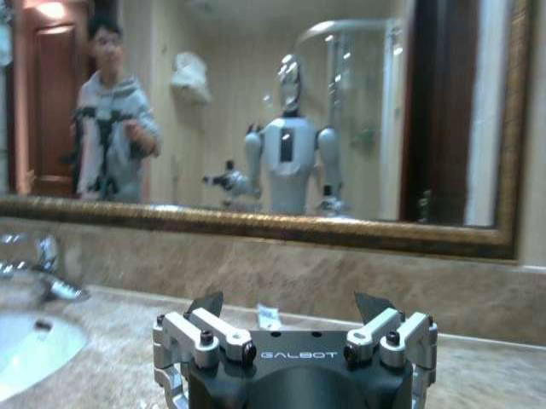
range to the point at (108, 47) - 1.4 meters
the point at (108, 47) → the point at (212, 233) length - 1.2 meters
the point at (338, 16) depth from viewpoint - 2.3 meters
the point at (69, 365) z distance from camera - 0.4 meters
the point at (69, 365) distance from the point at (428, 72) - 1.6 meters
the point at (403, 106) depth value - 1.5 meters
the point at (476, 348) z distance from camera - 0.5 meters
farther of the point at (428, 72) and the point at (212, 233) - the point at (428, 72)
